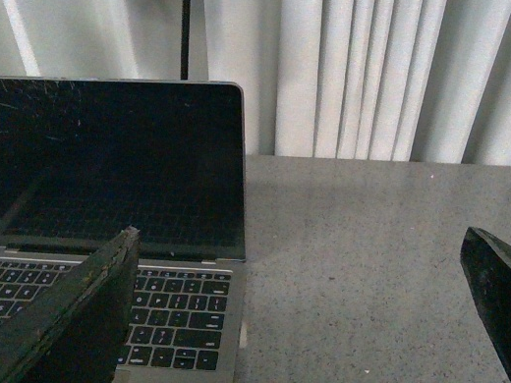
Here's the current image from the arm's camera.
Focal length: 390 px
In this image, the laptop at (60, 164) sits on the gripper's left.
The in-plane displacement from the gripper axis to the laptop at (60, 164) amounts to 7.8 inches to the left and 4.8 inches down.
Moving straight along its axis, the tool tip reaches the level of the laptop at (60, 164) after 9.1 inches.
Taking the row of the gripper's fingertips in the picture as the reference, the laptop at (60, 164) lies above it.
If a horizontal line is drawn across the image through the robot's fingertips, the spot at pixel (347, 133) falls above it.
